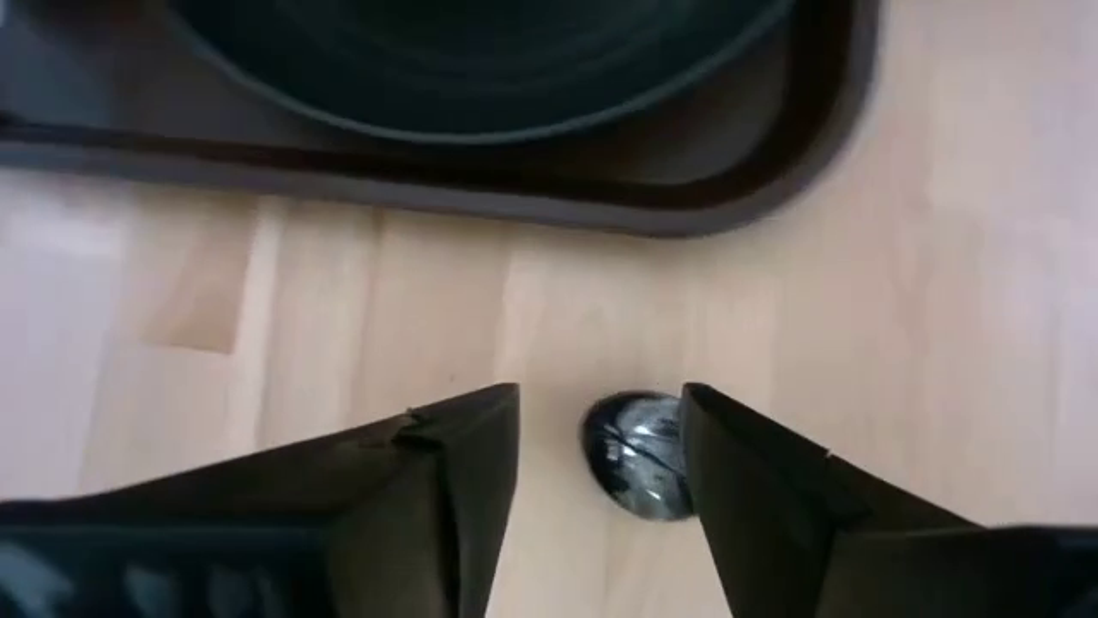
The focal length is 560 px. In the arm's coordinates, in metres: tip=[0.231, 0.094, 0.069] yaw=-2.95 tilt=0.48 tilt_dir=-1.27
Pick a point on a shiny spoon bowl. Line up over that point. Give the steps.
Shiny spoon bowl: at (637, 455)
Where the gripper would land: (600, 402)
Error right in the picture ≈ 0.010 m
Error up in the picture ≈ -0.016 m
Picture right, in the arm's axes = (cos(yaw), sin(yaw)) = (cos(-2.95), sin(-2.95)) = (-0.982, -0.190)
Picture up, in the arm's axes = (-sin(yaw), cos(yaw)) = (0.190, -0.982)
Move = error right · picture right + error up · picture up = 0.010 · (-0.982, -0.190) + (-0.016) · (0.190, -0.982) = (-0.013, 0.014) m
Target = tip + move = (0.231, 0.094) + (-0.013, 0.014) = (0.218, 0.108) m
Distance to move = √((-0.013)² + 0.014²) = 0.019 m
Already lined up (within 0.02 m)? 0.019 < 0.02, so yes
